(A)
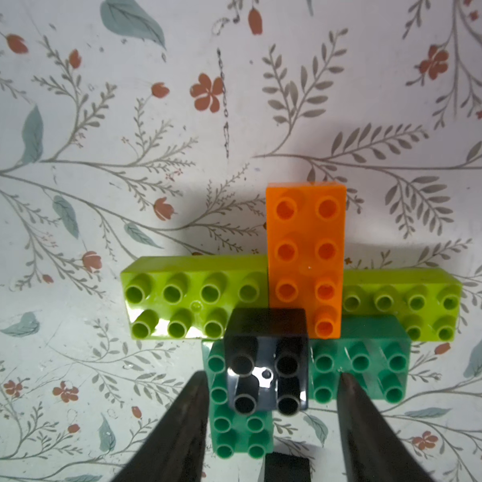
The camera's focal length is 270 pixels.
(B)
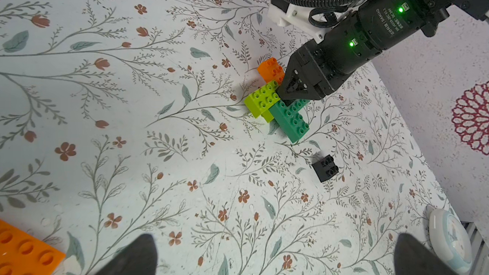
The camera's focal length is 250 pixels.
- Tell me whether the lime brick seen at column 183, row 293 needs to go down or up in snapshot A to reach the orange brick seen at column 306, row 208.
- up
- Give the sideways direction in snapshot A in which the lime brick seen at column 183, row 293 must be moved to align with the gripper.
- right
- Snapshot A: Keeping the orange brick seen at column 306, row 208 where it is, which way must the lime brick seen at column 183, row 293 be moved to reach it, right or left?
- right
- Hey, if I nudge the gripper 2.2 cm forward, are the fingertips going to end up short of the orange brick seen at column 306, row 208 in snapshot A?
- yes
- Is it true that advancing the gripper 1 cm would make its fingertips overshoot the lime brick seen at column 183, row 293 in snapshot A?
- no
